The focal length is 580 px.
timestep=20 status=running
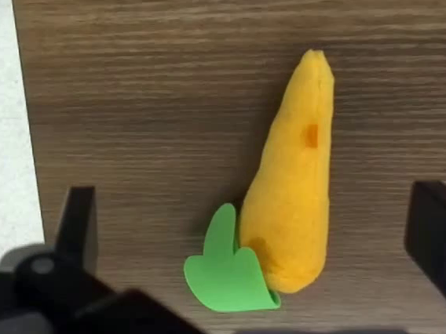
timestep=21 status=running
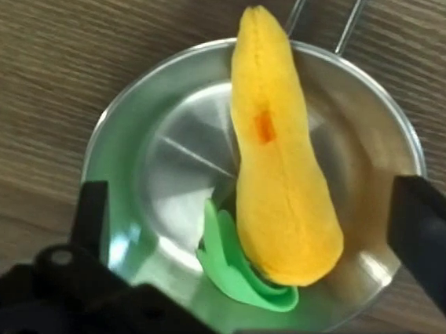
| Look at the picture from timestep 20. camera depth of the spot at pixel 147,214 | 30.9 centimetres |
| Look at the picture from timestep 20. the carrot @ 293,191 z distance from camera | 24.8 centimetres |
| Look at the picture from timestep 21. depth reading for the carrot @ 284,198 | 20.1 centimetres |
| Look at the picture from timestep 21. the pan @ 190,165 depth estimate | 25.2 centimetres |
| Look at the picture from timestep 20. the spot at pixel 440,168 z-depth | 29.6 centimetres |
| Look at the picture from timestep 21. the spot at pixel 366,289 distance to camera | 24.4 centimetres |
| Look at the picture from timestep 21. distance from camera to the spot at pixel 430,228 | 14.8 centimetres |
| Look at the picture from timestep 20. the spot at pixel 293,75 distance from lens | 27.9 centimetres |
